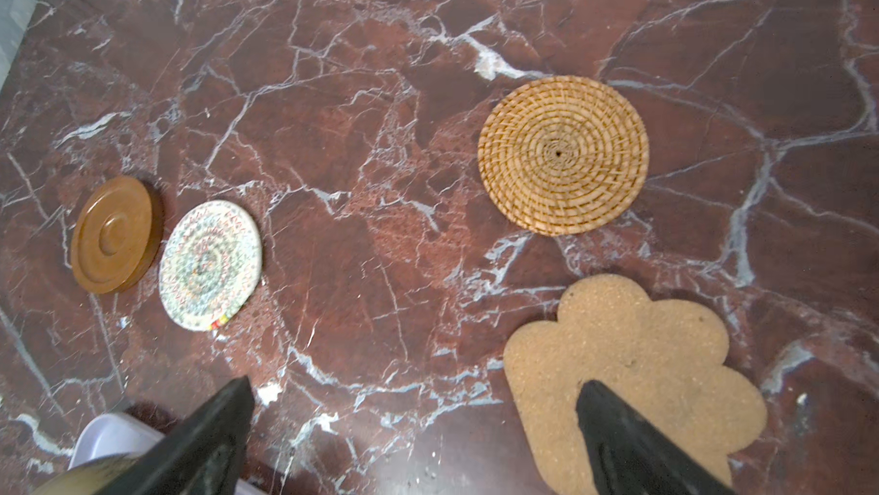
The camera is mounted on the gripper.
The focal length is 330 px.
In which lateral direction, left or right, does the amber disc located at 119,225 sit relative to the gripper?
left
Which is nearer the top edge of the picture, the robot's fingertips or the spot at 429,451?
the robot's fingertips
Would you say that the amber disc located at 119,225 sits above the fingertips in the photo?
yes
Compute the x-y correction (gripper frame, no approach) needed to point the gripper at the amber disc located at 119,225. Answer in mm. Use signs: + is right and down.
[-286, 76]
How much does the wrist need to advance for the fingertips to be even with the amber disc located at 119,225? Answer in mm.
227
